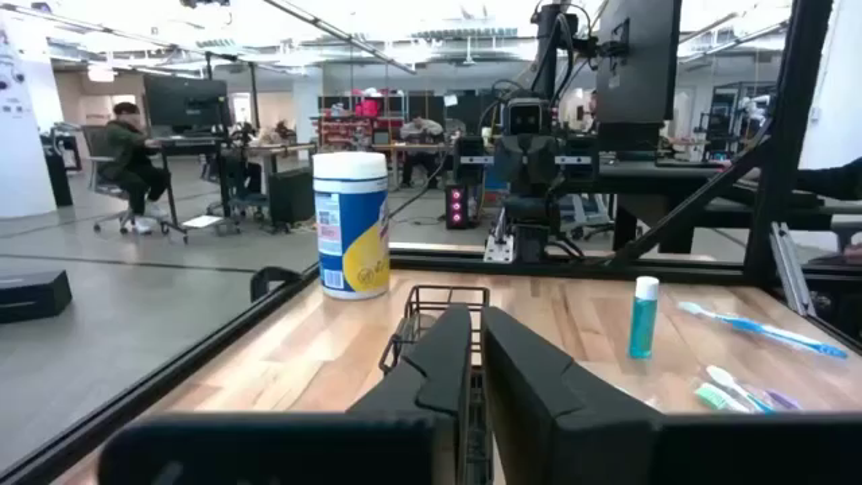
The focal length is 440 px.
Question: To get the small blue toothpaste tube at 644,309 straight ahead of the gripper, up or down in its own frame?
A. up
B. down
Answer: B. down

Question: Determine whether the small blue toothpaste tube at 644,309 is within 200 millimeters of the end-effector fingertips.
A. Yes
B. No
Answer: B. No

